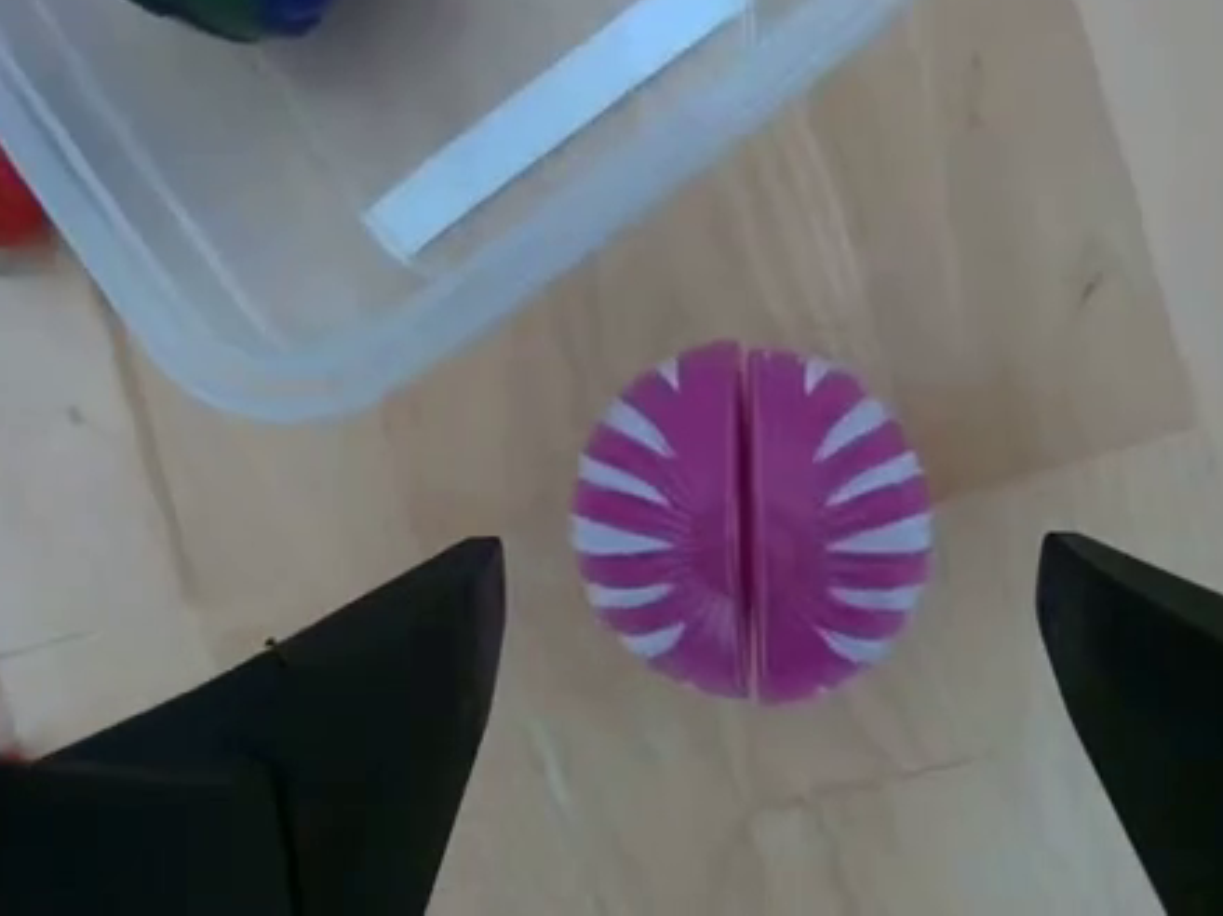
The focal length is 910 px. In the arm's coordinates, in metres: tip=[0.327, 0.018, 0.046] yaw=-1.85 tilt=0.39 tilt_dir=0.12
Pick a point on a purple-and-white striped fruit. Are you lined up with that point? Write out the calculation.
Purple-and-white striped fruit: pixel (749, 523)
Spot straight below the gripper: (775, 557)
Offset right in the image: about -0.003 m
Offset up in the image: about 0.004 m
Image right, in the arm's axes = (cos(yaw), sin(yaw)) = (cos(-1.85), sin(-1.85)) = (-0.276, -0.961)
Image up, in the arm's axes = (-sin(yaw), cos(yaw)) = (0.961, -0.276)
Move = offset right * image right + offset up * image up = -0.003 * (-0.276, -0.961) + 0.004 * (0.961, -0.276) = (0.005, 0.002) m
New position = tip + move = (0.327, 0.018) + (0.005, 0.002) = (0.332, 0.020) m
Distance to move = sqrt(0.005^2 + 0.002^2) = 0.005 m
Lined up (within 0.02 m)? 0.005 < 0.02, so yes
